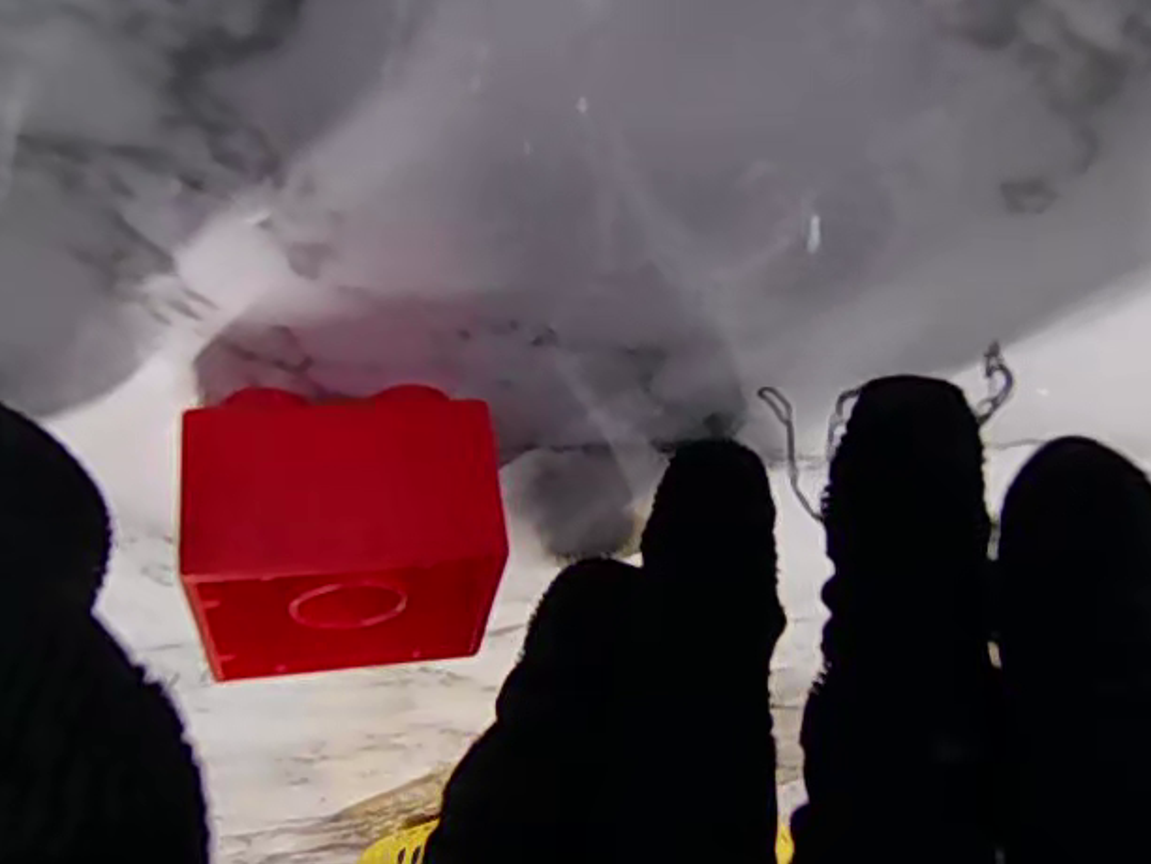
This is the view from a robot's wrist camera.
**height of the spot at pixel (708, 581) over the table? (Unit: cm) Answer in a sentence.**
Its height is 2.3 cm.

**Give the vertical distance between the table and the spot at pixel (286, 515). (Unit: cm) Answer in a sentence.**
It's 1.8 cm up.

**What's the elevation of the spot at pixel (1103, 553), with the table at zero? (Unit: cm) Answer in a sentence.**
It's 3.4 cm up.

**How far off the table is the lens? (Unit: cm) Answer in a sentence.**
The camera is at 6.7 cm.

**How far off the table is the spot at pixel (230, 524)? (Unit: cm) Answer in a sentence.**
Its height is 1.8 cm.

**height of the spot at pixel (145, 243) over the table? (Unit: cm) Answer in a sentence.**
Its height is 0.0 cm.

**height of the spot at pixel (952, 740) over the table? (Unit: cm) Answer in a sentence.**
It's 4.8 cm up.

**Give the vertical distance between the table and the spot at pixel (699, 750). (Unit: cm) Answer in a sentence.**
Its height is 4.3 cm.

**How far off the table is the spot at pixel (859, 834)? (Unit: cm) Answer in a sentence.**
Its height is 5.5 cm.

